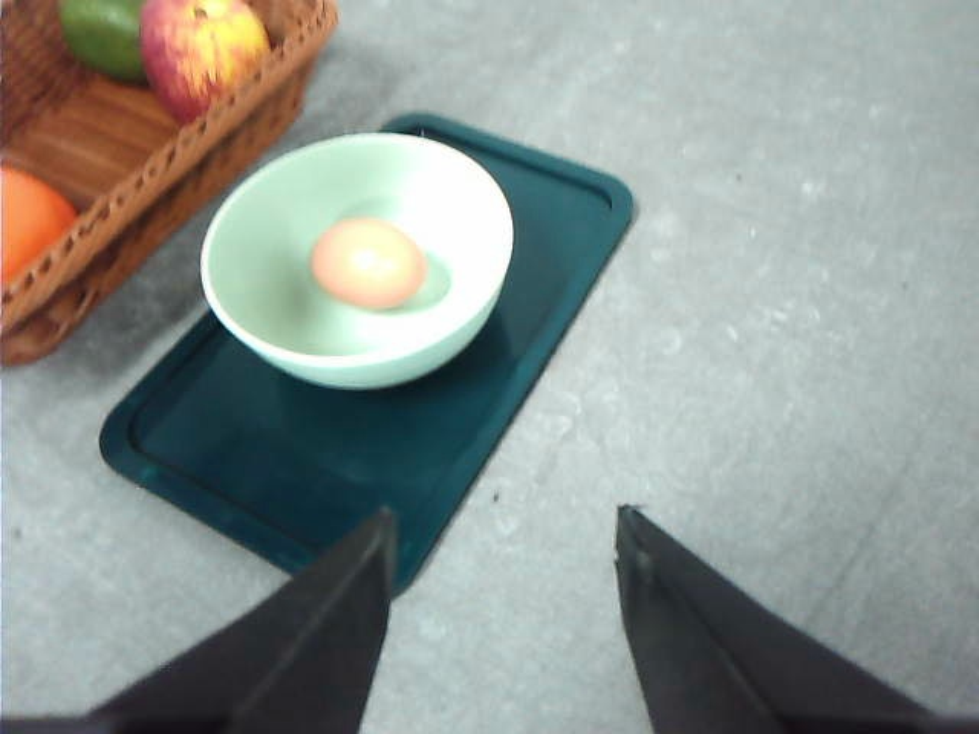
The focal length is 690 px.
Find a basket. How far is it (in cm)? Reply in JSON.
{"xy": [94, 136], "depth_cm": 42.9}
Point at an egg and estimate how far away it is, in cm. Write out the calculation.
Position in the image: (364, 260)
Endpoints: (318, 238), (418, 288)
Size in pixels = √((418 − 318)² + (288 − 238)²) = 112 px
True size ≈ 5.3 cm
Depth = focal length × true size / size in pixels = 690 × 5.3 / 112 = 32.7 cm
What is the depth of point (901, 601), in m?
0.276
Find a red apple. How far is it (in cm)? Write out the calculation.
Position in the image: (199, 45)
Endpoints: (144, 61), (257, 61)
Size in pixels = 257 − 144 = 113 px
True size ≈ 6.0 cm
Depth = focal length × true size / size in pixels = 690 × 6.0 / 113 = 36.6 cm
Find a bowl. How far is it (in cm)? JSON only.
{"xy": [413, 182], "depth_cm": 34.0}
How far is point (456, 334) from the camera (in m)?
0.281
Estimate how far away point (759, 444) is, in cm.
31.4
